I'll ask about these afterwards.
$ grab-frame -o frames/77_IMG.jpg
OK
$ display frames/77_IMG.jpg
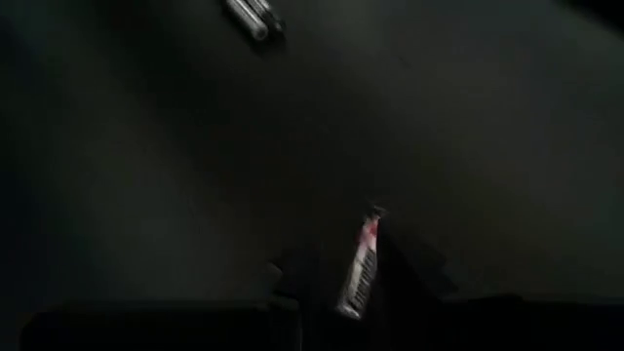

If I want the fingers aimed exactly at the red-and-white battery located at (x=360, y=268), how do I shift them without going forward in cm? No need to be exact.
1 right, 2 down
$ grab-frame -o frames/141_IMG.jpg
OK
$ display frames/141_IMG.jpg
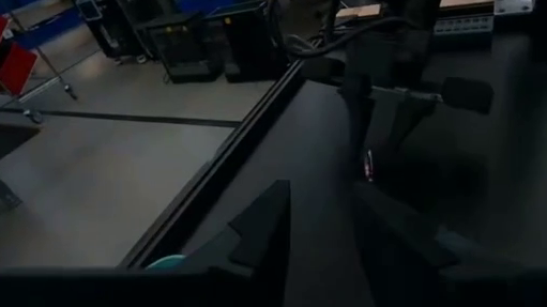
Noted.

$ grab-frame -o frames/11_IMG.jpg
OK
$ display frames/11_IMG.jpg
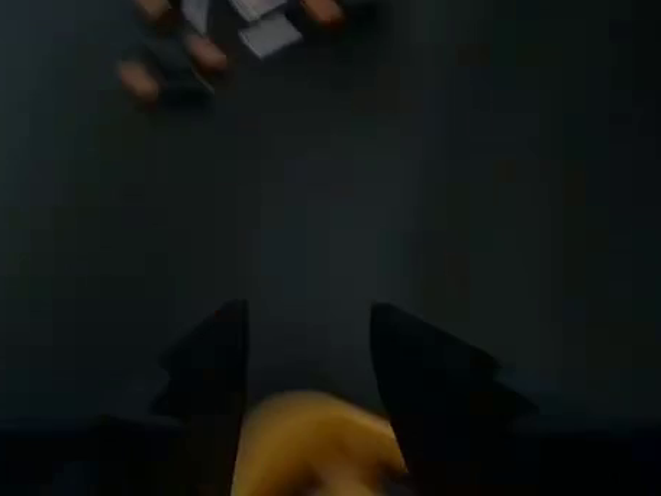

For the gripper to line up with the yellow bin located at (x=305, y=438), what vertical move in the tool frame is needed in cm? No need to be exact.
9 down
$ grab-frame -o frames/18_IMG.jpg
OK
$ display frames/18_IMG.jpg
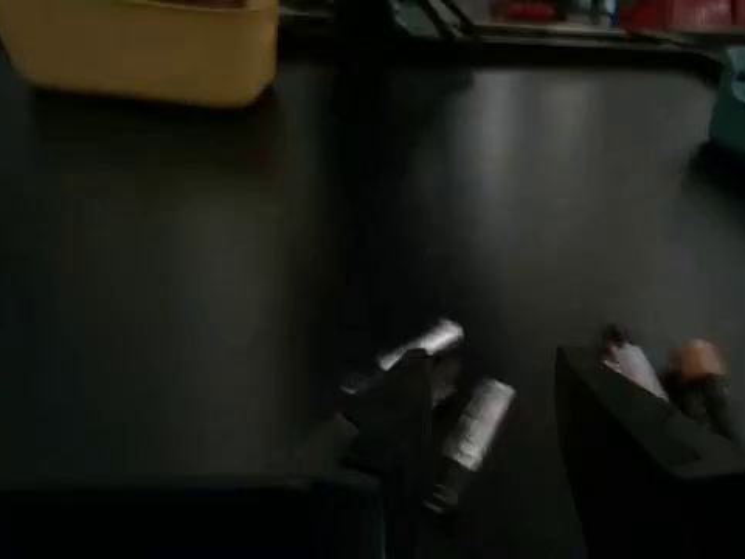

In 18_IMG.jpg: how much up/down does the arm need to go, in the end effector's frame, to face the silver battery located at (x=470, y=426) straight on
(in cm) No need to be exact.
4 down
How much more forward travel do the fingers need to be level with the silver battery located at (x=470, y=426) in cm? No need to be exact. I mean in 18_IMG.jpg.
3
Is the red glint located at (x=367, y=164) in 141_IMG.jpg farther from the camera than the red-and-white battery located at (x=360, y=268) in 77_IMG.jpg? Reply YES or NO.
YES
